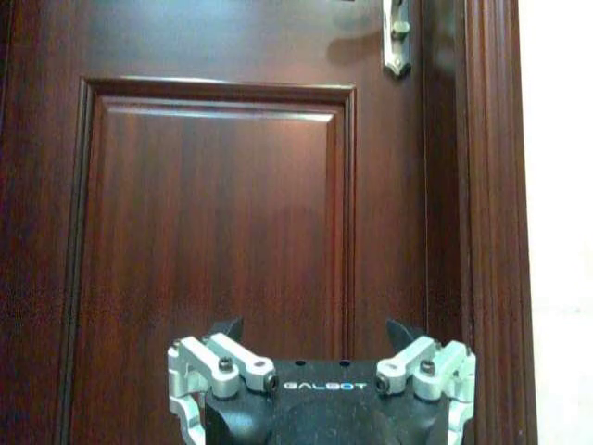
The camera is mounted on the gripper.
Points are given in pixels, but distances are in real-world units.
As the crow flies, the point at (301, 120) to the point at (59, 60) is 38.9 centimetres.
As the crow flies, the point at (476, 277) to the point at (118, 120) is 54.7 centimetres.
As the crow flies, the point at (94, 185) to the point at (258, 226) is 25.9 centimetres.
